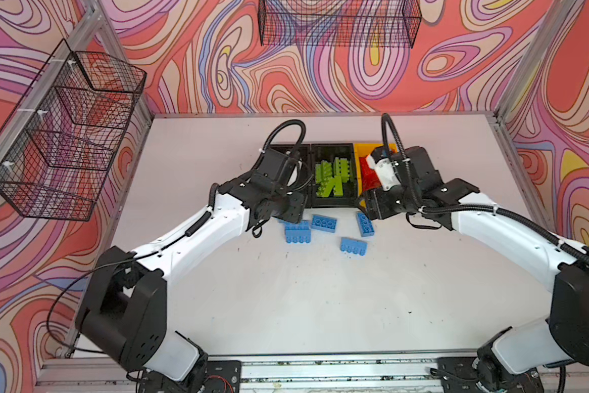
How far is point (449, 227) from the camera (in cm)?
62.1
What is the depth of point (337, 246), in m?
0.938
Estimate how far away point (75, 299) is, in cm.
87.5
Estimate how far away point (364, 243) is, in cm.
93.4
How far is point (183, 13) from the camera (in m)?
1.012
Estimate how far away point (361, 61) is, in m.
1.146
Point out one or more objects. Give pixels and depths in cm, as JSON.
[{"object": "blue lego brick diagonal", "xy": [349, 244], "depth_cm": 92.0}]
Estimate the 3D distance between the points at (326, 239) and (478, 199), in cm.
44.8
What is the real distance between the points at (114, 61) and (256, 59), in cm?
40.3
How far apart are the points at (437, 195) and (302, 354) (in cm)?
45.8
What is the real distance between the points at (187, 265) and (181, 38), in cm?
77.0
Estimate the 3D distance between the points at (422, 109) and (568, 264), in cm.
87.7
